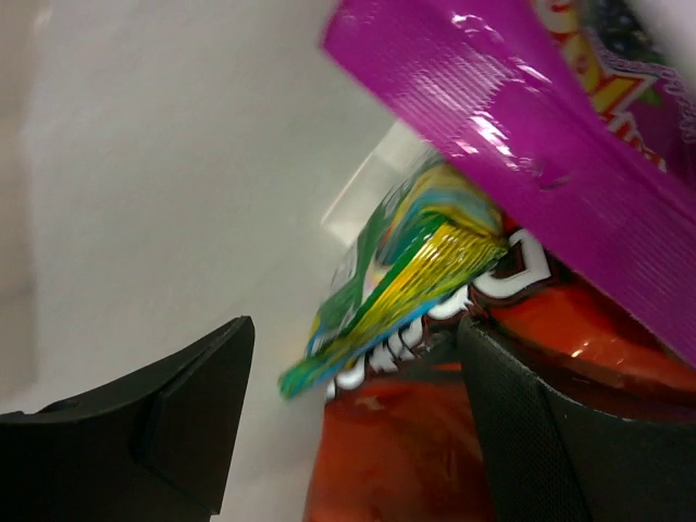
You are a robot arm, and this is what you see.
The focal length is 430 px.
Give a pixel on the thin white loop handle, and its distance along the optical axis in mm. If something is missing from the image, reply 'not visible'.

not visible

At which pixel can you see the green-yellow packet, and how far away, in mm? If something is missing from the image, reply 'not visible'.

<402, 283>, 170 mm

